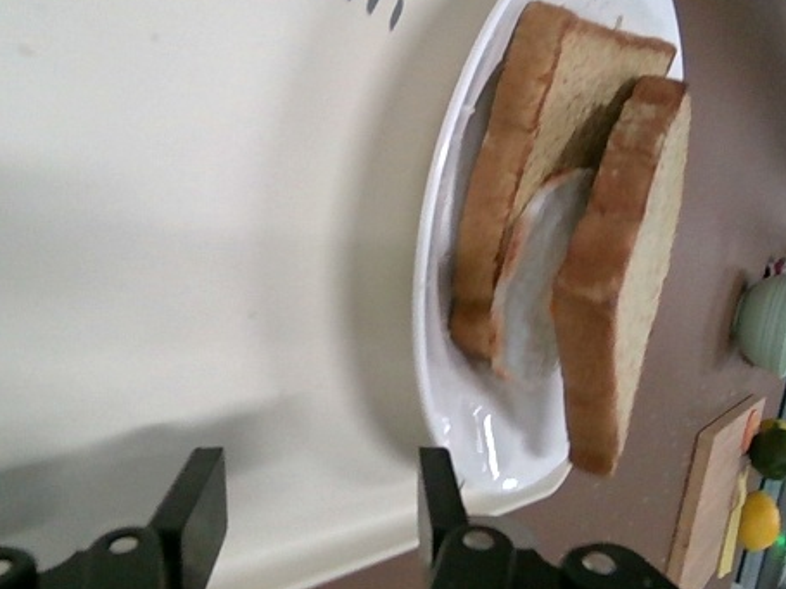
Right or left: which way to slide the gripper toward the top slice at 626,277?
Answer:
right
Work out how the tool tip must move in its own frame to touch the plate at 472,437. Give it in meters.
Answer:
right 0.053 / down 0.027 / forward 0.095
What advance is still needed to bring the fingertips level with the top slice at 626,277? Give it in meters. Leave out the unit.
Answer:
0.070
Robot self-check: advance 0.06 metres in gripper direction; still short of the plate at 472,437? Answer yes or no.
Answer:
Yes.
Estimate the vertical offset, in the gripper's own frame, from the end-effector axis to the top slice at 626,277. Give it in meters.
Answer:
up 0.040
